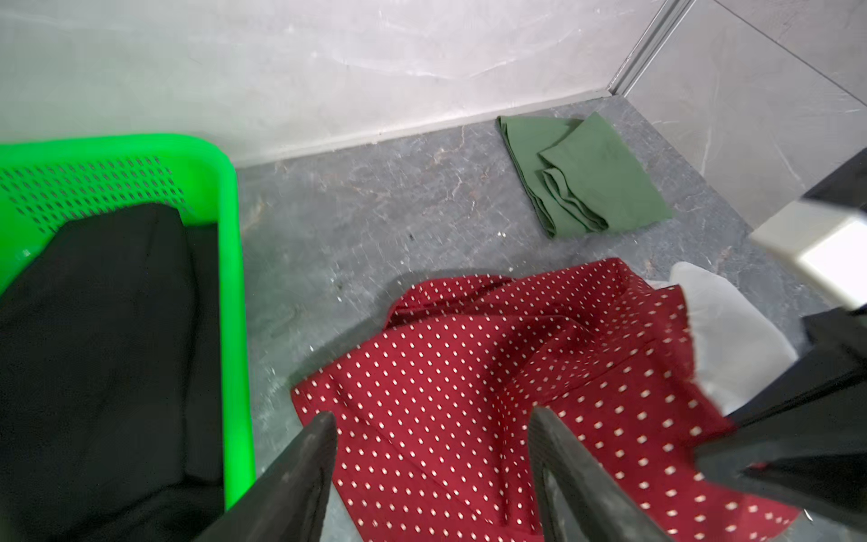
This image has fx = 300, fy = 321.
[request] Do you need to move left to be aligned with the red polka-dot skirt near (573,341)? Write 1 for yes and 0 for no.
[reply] 0
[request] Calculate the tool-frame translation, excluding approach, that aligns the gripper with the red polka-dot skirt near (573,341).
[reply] right 140 mm and down 116 mm
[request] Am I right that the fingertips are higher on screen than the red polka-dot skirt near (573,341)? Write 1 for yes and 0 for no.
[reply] 0
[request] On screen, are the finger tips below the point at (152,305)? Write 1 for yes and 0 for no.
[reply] 1
